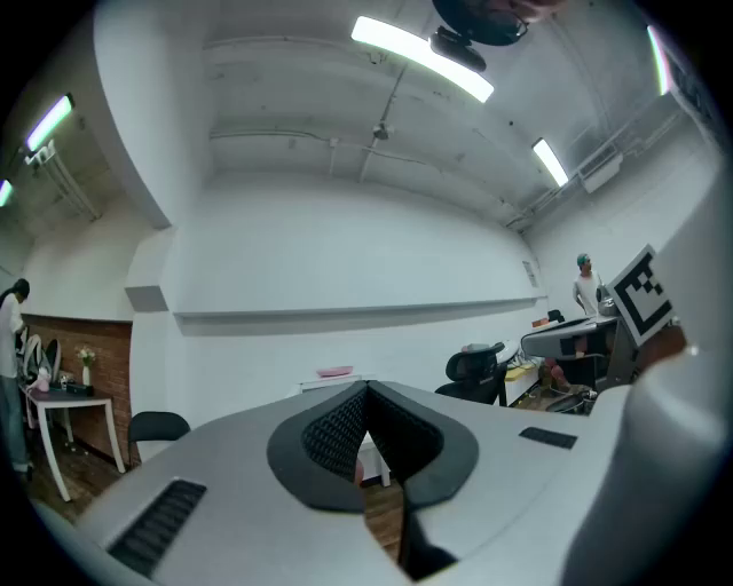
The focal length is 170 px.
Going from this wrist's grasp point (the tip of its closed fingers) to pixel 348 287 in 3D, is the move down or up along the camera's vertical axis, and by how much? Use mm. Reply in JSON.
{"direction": "up", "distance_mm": 100}

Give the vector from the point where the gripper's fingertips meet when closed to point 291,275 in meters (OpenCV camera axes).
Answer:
(-0.580, -0.195, 1.149)

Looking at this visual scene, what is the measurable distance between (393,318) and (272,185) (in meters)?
1.860

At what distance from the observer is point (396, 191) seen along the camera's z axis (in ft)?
6.854

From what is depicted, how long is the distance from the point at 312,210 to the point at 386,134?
1.005 metres

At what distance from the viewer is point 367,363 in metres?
1.361

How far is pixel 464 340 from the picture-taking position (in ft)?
5.763

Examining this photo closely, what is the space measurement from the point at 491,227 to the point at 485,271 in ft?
4.496

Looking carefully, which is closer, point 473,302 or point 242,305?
point 242,305

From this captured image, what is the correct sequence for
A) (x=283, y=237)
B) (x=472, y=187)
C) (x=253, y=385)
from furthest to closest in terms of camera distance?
1. (x=472, y=187)
2. (x=283, y=237)
3. (x=253, y=385)

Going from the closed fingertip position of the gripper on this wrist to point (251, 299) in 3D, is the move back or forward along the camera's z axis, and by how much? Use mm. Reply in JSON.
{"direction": "forward", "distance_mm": 994}

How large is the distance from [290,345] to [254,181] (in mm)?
1743

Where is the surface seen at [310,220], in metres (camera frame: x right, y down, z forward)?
(-0.516, -0.688, 1.504)

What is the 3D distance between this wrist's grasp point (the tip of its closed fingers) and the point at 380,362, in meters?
1.397

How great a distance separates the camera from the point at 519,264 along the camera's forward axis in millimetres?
2628

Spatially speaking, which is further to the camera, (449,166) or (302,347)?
(449,166)

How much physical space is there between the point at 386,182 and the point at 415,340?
6.487 ft

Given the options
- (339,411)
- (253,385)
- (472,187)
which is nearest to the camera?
(339,411)

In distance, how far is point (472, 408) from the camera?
0.209 feet

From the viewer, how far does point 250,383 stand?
1036mm

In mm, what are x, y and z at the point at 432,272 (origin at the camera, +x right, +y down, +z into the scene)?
(688, -216, 1723)

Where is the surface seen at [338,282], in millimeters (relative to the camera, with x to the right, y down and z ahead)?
(-220, -92, 1354)

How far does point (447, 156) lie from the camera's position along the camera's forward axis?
177.2cm

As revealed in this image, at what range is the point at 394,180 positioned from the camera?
6.600 feet

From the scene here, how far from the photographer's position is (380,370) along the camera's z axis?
1372mm

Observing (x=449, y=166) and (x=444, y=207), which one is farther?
(x=444, y=207)

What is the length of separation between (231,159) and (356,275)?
1970mm
